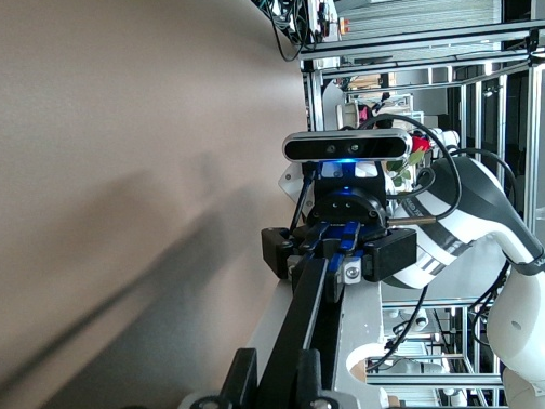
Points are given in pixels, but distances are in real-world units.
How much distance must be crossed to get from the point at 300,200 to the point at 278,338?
0.202 metres

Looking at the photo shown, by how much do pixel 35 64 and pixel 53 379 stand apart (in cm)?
19.5

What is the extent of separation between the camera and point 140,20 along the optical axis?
0.398 metres

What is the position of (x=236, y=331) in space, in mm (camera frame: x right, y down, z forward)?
(-50, 180, 594)

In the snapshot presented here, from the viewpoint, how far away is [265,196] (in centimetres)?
81.5

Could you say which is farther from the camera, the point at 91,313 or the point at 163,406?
the point at 163,406

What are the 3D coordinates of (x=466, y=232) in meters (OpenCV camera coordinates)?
(0.230, 0.033, 0.480)

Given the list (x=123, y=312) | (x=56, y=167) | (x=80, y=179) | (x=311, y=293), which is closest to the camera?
(x=311, y=293)

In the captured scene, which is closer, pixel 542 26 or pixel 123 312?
pixel 123 312

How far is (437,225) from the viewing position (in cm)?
49.3

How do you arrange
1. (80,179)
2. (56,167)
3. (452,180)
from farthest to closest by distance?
(452,180), (80,179), (56,167)

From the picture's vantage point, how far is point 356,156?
0.348 metres

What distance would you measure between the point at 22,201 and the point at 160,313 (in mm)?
182

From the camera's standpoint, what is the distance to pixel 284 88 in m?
1.084

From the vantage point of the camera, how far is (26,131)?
26.0 cm

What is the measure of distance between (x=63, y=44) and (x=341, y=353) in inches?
10.66

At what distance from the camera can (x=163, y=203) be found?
41.9 centimetres

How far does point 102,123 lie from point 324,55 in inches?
45.40

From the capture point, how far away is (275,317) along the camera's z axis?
250 mm

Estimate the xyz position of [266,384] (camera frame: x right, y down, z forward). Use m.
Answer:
(-0.002, 0.063, 0.145)

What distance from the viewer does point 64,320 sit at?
0.909ft

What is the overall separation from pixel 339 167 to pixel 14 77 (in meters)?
0.239

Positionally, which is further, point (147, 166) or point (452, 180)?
point (452, 180)
